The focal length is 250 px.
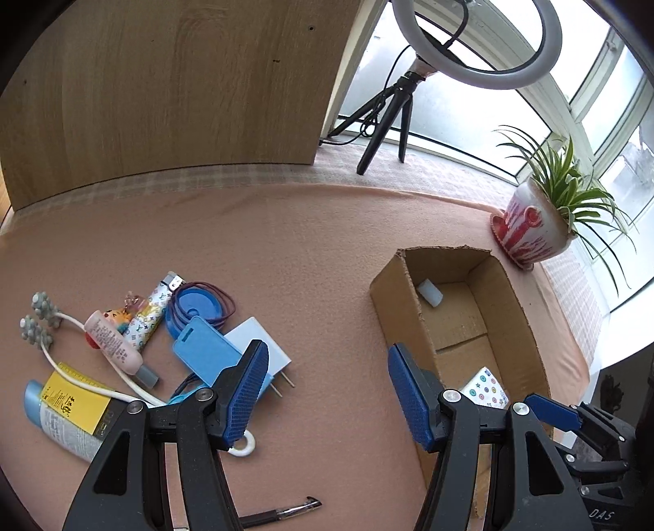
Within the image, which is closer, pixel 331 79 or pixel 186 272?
pixel 186 272

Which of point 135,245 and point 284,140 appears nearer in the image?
point 135,245

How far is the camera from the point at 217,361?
160mm

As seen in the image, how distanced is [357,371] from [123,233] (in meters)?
0.281

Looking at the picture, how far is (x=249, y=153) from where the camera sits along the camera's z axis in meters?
0.303

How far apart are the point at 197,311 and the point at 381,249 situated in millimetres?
214

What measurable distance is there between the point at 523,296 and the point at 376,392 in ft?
1.179

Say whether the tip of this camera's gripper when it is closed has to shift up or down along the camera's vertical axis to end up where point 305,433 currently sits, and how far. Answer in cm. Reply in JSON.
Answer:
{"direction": "down", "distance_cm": 8.7}

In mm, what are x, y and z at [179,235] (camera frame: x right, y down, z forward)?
(-153, -45, 225)

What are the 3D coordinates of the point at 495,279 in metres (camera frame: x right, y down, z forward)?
(0.212, 0.002, 0.269)

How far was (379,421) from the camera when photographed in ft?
0.626

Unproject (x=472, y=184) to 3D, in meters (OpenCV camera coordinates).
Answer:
(0.375, -0.243, 0.544)

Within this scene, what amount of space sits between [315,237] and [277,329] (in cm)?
11.5

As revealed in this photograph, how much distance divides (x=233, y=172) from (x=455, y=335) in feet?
1.130

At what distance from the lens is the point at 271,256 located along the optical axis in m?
0.245

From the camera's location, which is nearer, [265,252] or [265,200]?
[265,252]

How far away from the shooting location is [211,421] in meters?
0.064

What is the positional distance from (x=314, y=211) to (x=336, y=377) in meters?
0.191

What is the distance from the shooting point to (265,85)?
0.236 metres

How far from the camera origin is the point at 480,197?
517 millimetres

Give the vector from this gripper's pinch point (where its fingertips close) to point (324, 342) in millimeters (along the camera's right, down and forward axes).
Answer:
(-3, 22, 86)

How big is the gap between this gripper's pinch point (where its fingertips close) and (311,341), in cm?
8.6

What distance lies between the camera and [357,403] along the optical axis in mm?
195

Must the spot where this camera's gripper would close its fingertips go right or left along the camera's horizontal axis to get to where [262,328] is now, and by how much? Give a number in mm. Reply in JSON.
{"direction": "left", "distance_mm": 50}

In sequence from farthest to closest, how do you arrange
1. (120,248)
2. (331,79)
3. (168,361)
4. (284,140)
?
(284,140) → (331,79) → (120,248) → (168,361)

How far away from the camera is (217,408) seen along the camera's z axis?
0.068 metres

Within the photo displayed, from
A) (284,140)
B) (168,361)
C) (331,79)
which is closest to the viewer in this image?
(168,361)
